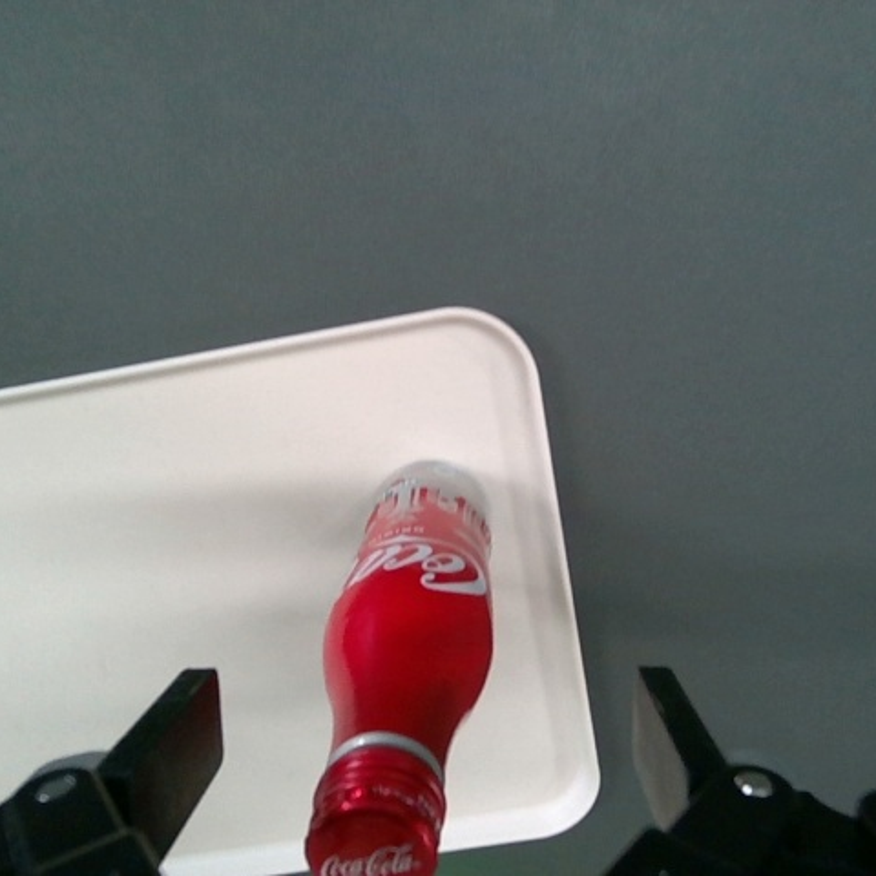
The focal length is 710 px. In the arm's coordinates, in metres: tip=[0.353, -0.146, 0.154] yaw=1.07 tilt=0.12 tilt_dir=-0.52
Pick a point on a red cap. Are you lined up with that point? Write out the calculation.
Red cap: pixel (376, 820)
Going straight down, the gripper lands at: (427, 618)
Error right in the image ≈ -0.007 m
Error up in the image ≈ -0.011 m
Image right, in the arm's axes = (cos(yaw), sin(yaw)) = (cos(1.07), sin(1.07)) = (0.480, 0.877)
Image up, in the arm's axes = (-sin(yaw), cos(yaw)) = (-0.877, 0.480)
Move = error right × image right + error up × image up = -0.007 × (0.480, 0.877) + (-0.011) × (-0.877, 0.480) = (0.006, -0.011) m
New position = tip + move = (0.353, -0.146) + (0.006, -0.011) = (0.359, -0.157) m
Length of the move = √(0.006² + (-0.011)²) = 0.013 m
Lined up (within 0.02 m)? 0.013 < 0.02, so yes
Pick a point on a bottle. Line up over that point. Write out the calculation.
Bottle: pixel (409, 625)
Going straight down, the gripper lands at: (427, 618)
Error right in the image ≈ -0.004 m
Error up in the image ≈ 0.000 m
Image right, in the arm's axes = (cos(yaw), sin(yaw)) = (cos(1.07), sin(1.07)) = (0.480, 0.877)
Image up, in the arm's axes = (-sin(yaw), cos(yaw)) = (-0.877, 0.480)
Move = error right × image right + error up × image up = -0.004 × (0.480, 0.877) + 0.000 × (-0.877, 0.480) = (-0.002, -0.004) m
New position = tip + move = (0.353, -0.146) + (-0.002, -0.004) = (0.351, -0.150) m
Length of the move = √((-0.002)² + (-0.004)²) = 0.004 m
Lined up already (within 0.02 m)? 0.004 < 0.02, so yes
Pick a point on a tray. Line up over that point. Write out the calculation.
Tray: pixel (88, 537)
Going straight down, the gripper lands at: (427, 618)
Error right in the image ≈ -0.159 m
Error up in the image ≈ -0.026 m (measured parallel to the ground, though from here the point appears above the landing spot)
Image right, in the arm's axes = (cos(yaw), sin(yaw)) = (cos(1.07), sin(1.07)) = (0.480, 0.877)
Image up, in the arm's axes = (-sin(yaw), cos(yaw)) = (-0.877, 0.480)
Move = error right × image right + error up × image up = -0.159 × (0.480, 0.877) + (-0.026) × (-0.877, 0.480) = (-0.054, -0.152) m
New position = tip + move = (0.353, -0.146) + (-0.054, -0.152) = (0.299, -0.298) m
Length of the move = √((-0.054)² + (-0.152)²) = 0.161 m
Lined up already (within 0.02 m)? 0.161 ≥ 0.02, so no
